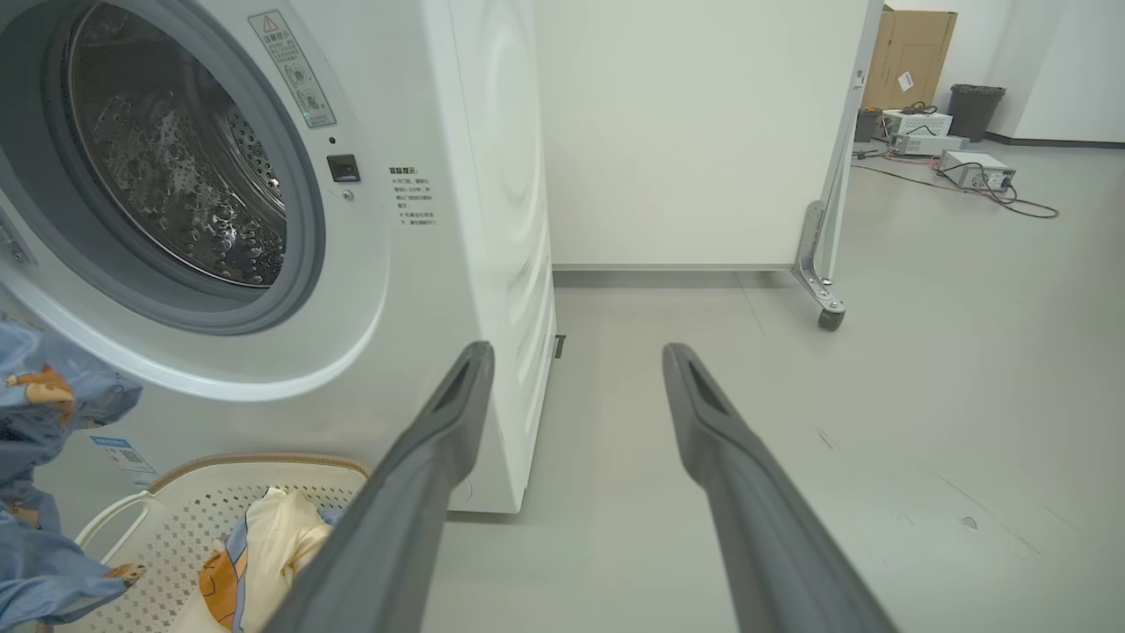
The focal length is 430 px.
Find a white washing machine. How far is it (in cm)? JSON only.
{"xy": [302, 306], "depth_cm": 41.7}
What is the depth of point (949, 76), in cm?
234.8
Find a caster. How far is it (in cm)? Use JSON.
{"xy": [830, 322], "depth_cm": 88.6}
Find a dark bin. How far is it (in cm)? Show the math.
Position in the image: (974, 99)
Edges: (949, 109), (992, 115)
Apparent size = √((992 − 949)² + (115 − 109)²) = 43 px
Real size ≈ 21.9 cm
Depth = focal length × real size / apparent size = 430 × 21.9 / 43 = 219.0 cm
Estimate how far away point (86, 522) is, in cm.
58.9
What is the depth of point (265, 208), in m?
0.69
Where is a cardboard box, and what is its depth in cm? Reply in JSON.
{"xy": [916, 32], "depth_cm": 217.9}
